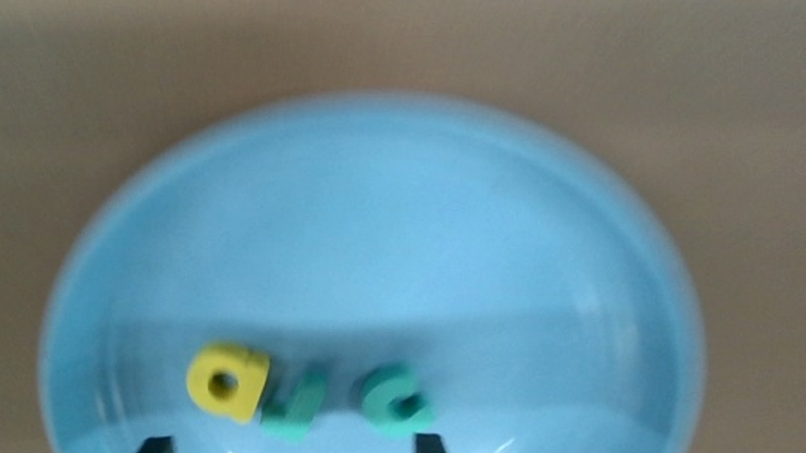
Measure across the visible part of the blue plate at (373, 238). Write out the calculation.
Physical size ≈ 20.5 cm
Edges: (47, 427), (679, 259)
Size in pixels = √((679 - 47)² + (427 - 259)²) = 654 px
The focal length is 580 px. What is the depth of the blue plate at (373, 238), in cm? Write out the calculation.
Depth = focal length · physical size / size in pixels = 580 · 20.5 / 654 = 18.2 cm
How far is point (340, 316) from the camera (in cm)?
18.8
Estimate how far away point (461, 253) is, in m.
0.179
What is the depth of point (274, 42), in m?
0.160
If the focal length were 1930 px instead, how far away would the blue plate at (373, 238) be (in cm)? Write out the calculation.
Depth = focal length · physical size / size in pixels = 1930 · 20.5 / 654 = 60.5 cm
